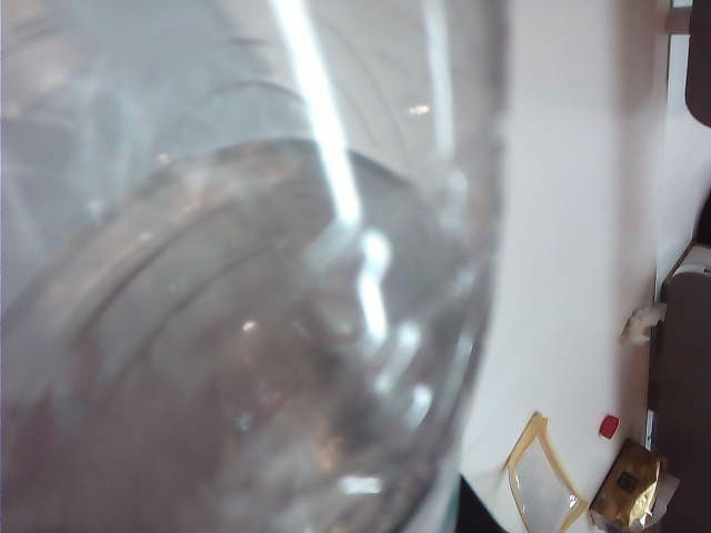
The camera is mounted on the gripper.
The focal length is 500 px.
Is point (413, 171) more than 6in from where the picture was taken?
yes
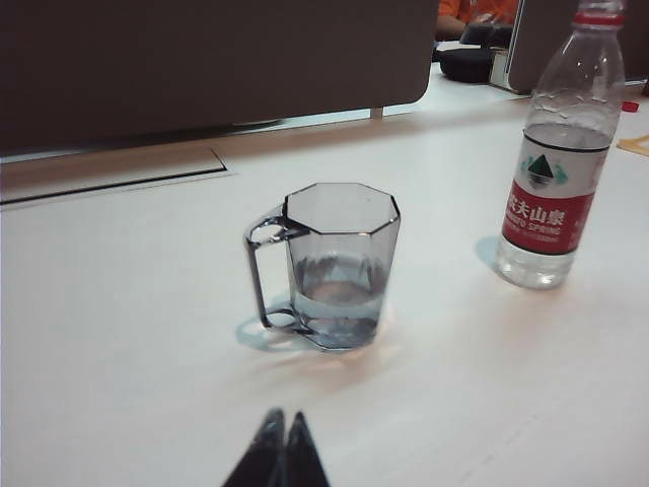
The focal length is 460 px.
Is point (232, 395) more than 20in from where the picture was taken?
no
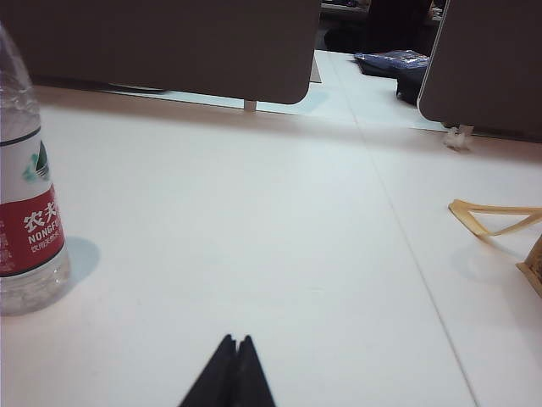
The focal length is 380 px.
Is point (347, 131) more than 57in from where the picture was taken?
no
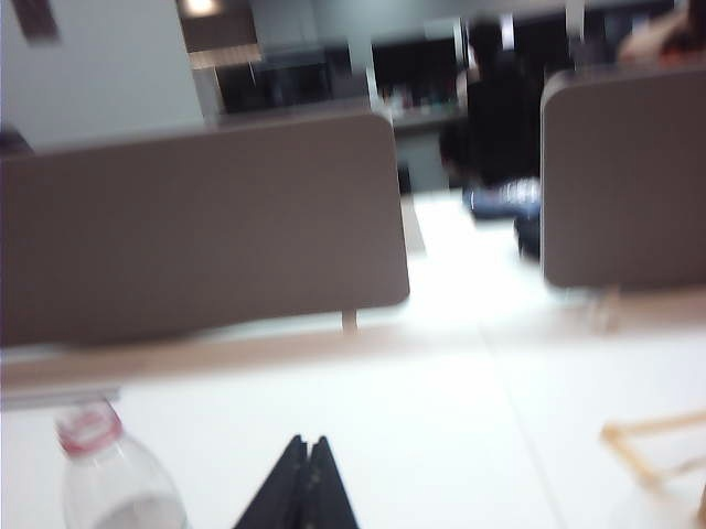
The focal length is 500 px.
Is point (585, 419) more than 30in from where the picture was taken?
no
